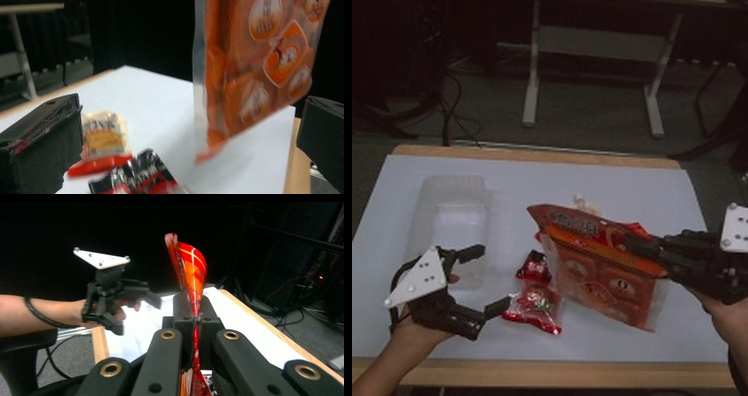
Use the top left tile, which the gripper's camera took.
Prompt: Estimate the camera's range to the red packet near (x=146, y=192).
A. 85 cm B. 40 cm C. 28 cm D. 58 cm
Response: C

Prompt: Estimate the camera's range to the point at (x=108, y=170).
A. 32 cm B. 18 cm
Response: A

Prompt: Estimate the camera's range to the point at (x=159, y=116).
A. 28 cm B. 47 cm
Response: B

